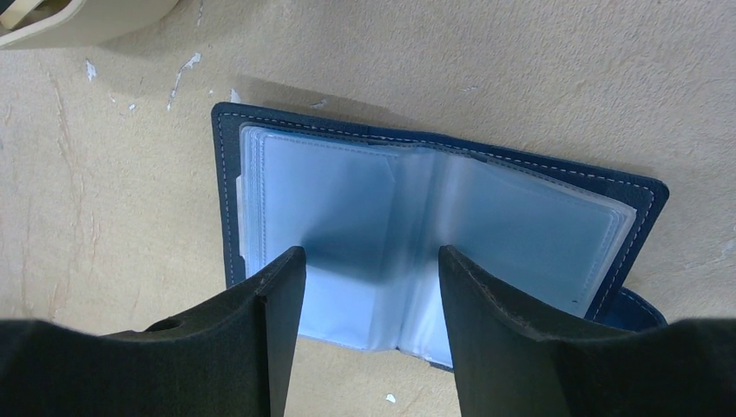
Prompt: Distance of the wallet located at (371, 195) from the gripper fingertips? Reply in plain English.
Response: Approximately 25 mm.

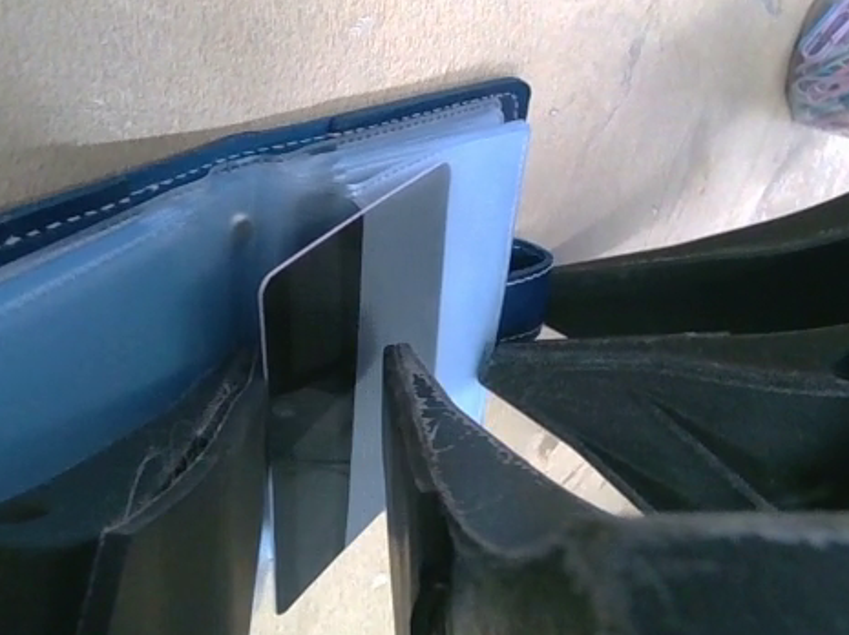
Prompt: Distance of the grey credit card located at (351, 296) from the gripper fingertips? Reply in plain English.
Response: Approximately 17 mm.

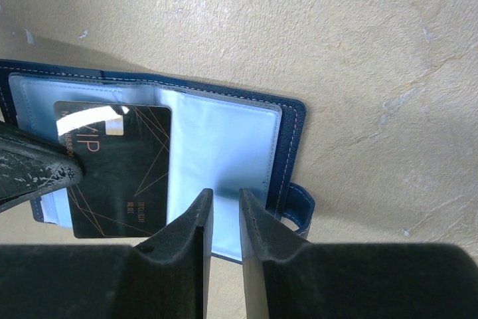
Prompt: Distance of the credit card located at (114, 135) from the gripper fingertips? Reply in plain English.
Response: Approximately 63 mm.

